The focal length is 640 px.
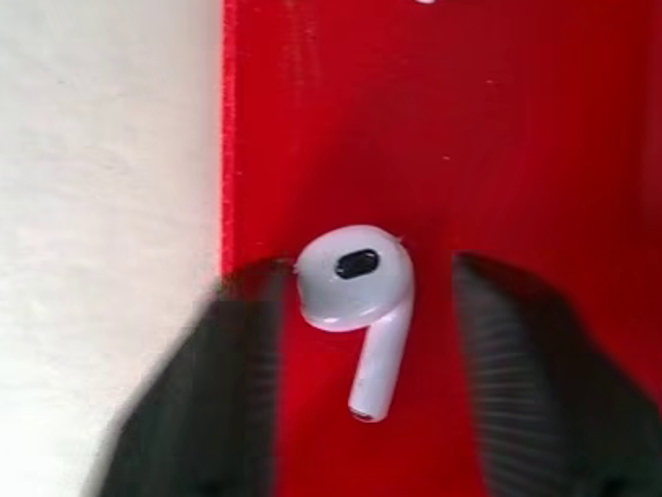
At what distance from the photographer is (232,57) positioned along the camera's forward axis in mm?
100

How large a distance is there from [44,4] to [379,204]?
0.06m

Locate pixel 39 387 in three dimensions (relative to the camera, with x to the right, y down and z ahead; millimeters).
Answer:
(-48, 23, 107)

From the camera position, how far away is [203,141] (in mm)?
102

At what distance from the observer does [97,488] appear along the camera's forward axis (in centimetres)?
6.2

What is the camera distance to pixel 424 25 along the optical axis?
0.10 metres

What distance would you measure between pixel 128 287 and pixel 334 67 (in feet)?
0.16

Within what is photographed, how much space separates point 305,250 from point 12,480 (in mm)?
63

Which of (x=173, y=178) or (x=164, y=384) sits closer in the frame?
(x=164, y=384)

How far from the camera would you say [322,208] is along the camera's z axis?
4.18 inches

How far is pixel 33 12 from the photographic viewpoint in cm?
9.7

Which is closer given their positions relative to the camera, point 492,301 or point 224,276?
point 492,301

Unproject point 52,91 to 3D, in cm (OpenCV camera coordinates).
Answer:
(-4.4, -2.5, 9.9)

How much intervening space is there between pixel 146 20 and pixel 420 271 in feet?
0.20

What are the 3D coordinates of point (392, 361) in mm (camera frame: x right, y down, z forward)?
(10, 19, 106)

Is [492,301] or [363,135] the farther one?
[363,135]

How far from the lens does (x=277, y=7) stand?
3.92 inches

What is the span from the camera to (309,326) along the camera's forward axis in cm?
10.9

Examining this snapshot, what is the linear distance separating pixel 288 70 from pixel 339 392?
5.4 centimetres

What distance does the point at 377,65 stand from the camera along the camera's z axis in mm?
103

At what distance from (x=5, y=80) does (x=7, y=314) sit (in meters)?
0.04
